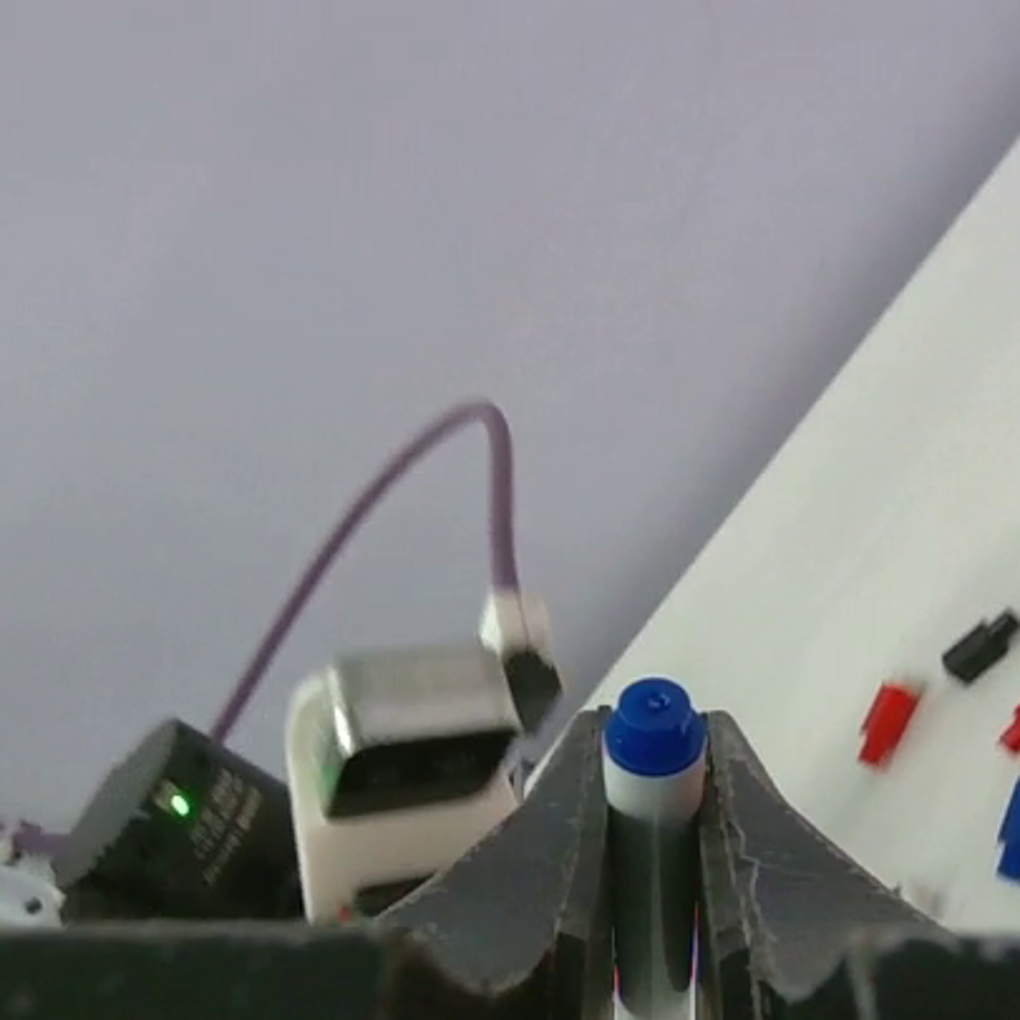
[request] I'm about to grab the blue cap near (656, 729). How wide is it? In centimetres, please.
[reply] 1
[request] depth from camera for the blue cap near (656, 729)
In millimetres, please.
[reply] 110
